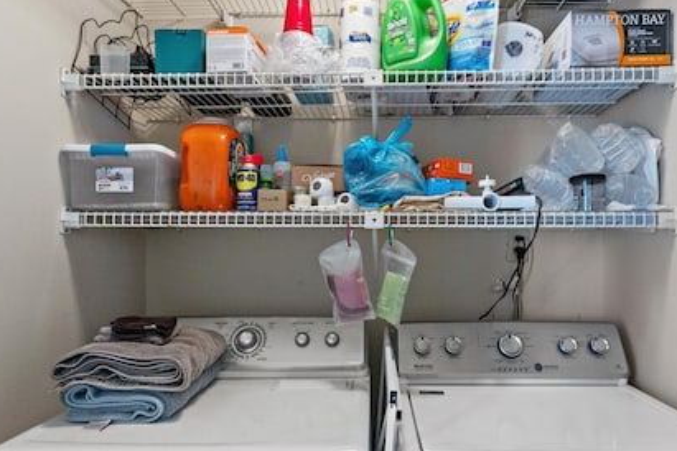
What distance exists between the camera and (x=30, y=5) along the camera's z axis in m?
1.45

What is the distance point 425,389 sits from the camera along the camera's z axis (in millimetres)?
1494

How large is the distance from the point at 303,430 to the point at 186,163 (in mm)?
892

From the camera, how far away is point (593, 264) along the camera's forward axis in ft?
6.01

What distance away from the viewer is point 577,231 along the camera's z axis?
6.05 ft

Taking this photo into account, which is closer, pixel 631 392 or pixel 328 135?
pixel 631 392

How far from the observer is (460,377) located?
5.12ft

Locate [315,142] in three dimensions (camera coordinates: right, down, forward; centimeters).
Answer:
(-8, -32, 198)

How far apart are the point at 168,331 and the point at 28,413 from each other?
0.42 metres

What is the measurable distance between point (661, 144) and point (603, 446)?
92 centimetres

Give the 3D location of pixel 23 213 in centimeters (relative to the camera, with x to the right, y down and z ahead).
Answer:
(-83, -3, 138)

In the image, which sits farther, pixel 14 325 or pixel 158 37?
pixel 158 37

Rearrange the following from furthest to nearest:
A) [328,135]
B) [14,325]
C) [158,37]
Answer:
1. [328,135]
2. [158,37]
3. [14,325]

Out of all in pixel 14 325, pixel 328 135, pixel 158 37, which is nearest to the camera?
pixel 14 325

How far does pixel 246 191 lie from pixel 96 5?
86cm

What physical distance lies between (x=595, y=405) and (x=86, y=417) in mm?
1343

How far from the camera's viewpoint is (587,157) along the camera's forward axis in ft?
4.94

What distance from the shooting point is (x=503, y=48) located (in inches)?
60.8

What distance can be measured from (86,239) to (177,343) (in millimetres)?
548

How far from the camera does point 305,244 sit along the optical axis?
197 centimetres

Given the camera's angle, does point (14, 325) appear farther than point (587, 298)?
No

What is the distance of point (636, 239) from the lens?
5.18 ft

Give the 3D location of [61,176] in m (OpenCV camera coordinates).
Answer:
(-0.81, -0.14, 1.55)
